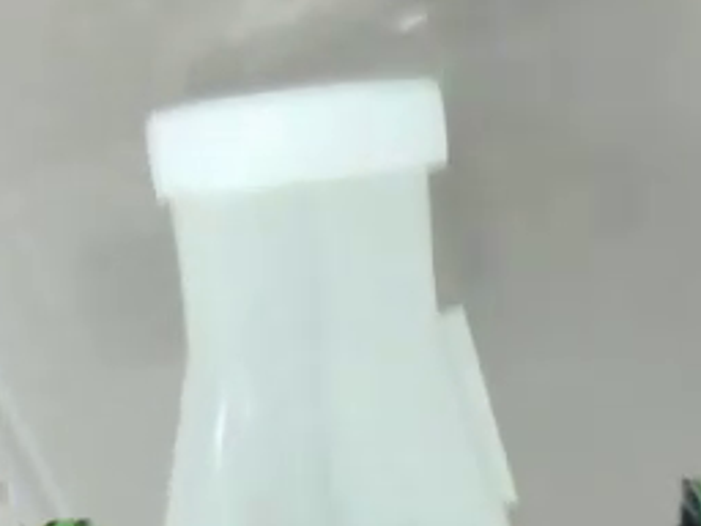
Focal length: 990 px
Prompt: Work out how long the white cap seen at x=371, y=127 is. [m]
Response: 0.049

